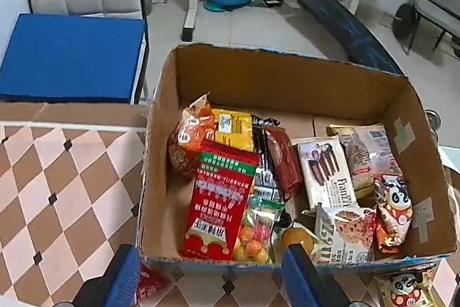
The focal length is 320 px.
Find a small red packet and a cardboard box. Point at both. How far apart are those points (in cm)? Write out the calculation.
Small red packet: at (227, 170), depth ≈ 29.5 cm
Cardboard box: at (307, 93), depth ≈ 41.1 cm
Difference across the image ≈ 15.9 cm
Depth difference = 41.1 - 29.5 = 11.6 cm
Straight-line distance = √(difference across the image² + depth difference²) = √(15.9² + 11.6²) = 19.7 cm
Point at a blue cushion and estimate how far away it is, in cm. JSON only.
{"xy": [57, 57], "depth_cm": 73.0}
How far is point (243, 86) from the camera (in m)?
0.41
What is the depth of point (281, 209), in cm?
33.8
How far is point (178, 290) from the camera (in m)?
0.32
